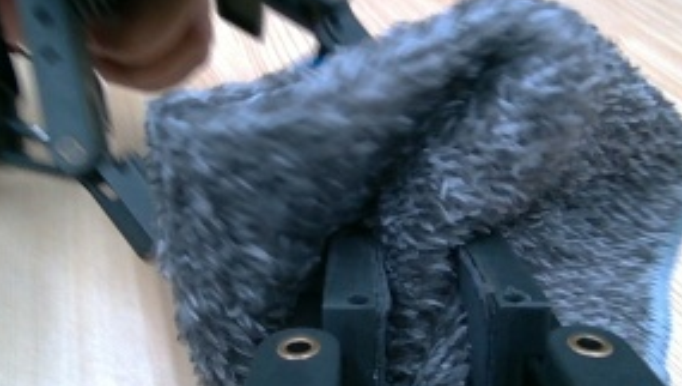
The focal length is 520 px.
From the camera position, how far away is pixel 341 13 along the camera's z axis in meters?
0.144

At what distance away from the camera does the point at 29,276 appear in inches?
9.13

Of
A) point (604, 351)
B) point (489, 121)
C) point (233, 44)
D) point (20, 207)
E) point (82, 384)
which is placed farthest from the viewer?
point (233, 44)

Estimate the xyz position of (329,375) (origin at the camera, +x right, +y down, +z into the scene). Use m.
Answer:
(-0.001, 0.021, 0.060)

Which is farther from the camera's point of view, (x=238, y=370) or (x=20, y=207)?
(x=20, y=207)

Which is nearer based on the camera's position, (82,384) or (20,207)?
(82,384)

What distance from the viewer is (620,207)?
97mm

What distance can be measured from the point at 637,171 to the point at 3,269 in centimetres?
25.1

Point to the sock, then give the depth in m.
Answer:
(436, 178), 0.086 m

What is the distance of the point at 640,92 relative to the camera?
93mm

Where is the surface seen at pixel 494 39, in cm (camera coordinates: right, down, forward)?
(2.5, -2.5, 8.5)

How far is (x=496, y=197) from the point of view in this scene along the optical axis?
85 millimetres

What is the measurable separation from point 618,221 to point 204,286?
0.077 m

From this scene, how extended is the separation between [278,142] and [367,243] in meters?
0.022

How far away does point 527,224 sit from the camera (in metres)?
0.095

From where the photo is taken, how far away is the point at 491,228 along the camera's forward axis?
3.50 inches

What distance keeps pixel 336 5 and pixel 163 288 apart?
143 mm

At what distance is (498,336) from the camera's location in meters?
0.069
